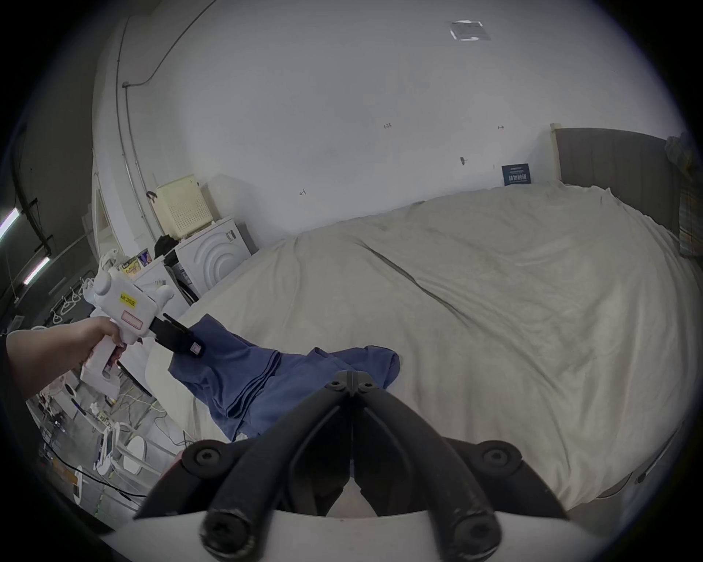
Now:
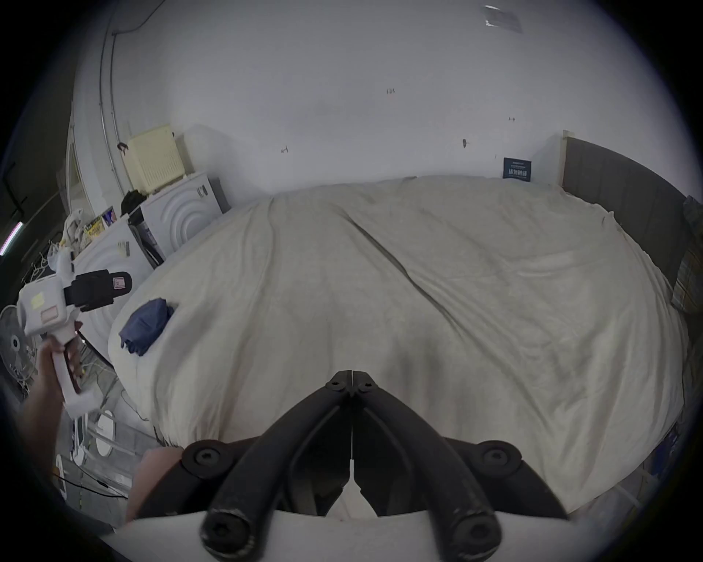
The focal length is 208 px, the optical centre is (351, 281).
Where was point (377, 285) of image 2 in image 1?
[391, 294]
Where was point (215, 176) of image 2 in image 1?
[242, 222]
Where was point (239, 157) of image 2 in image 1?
[261, 203]
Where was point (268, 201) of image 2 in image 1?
[293, 240]
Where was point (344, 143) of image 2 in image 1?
[354, 180]
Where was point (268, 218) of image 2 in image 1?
[294, 254]
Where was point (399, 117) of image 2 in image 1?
[399, 148]
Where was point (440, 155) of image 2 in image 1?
[442, 177]
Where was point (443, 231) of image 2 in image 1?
[447, 243]
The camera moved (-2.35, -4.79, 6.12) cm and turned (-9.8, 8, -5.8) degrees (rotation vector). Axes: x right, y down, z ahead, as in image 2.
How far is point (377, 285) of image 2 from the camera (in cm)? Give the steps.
In image 1: (391, 294)
Lens distortion: small
Without the rotation = (391, 294) rotated by (9.8, -8, 5.8) degrees = (362, 261)
Shift in y = 261 - 285 = -24 px
Pixels from centre = 261 - 281 = -20 px
Depth = (focal length * move down - pixels from centre * move ahead) / shift = (208 * (-4.79) - (-20) * 6.12) / (-24) = (-996.32 - (-122.4)) / (-24) = -873.92 / (-24) = 36.4 cm
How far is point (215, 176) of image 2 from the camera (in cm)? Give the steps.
In image 1: (242, 222)
Lens distortion: too large to triangulate
Depth ~ 121.9 cm
